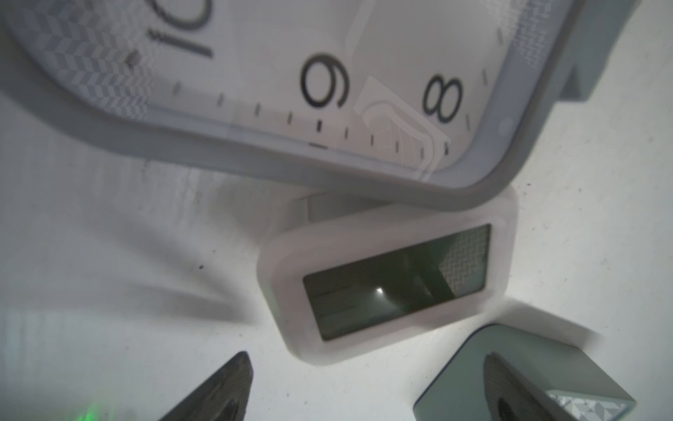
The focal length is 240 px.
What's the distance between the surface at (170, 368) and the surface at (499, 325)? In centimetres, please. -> ~19.2 cm
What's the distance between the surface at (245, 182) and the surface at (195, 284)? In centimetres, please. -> ~4.8 cm
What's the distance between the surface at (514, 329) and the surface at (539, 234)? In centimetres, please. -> ~7.0 cm
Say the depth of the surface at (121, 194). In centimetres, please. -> ~7.8 cm
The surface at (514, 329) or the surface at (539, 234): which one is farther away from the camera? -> the surface at (514, 329)
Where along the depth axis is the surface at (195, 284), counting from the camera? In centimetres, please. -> ~9.8 cm
